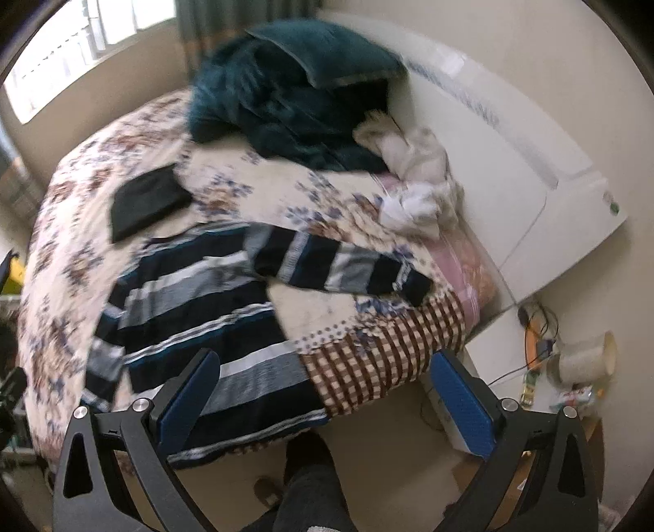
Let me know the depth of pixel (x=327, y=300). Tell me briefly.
Looks like 524 mm.
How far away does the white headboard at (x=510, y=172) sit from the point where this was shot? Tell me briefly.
That's 478 mm.
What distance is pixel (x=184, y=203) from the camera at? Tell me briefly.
That's 621 mm.
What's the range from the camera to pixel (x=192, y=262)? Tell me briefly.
It's roughly 546 mm from the lens.
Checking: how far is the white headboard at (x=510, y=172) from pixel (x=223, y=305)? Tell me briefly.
Best guess: 762 mm.
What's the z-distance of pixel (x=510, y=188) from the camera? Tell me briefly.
498 mm.
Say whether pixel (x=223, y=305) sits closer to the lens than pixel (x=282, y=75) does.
Yes.
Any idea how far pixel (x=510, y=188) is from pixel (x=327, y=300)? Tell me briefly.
roughly 551 mm
